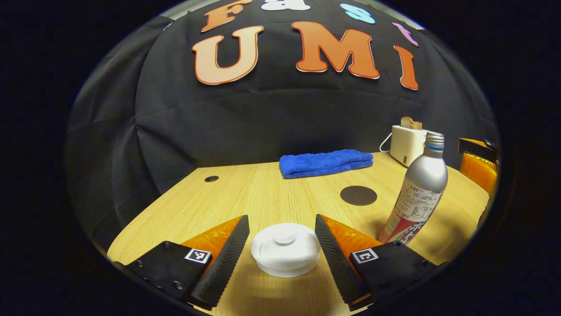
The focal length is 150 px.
Question: how far between the lidded teacup at pixel (285, 249) and the point at (207, 158)
A. 1244 millimetres
B. 573 millimetres
Answer: B

Question: What's nearer the camera in this picture, the lidded teacup at pixel (285, 249) or the point at (328, 149)?
A. the point at (328, 149)
B. the lidded teacup at pixel (285, 249)
Answer: B

Question: I need to know if the point at (169, 191) is closer than 180 millimetres to the camera.
A. No
B. Yes
Answer: A

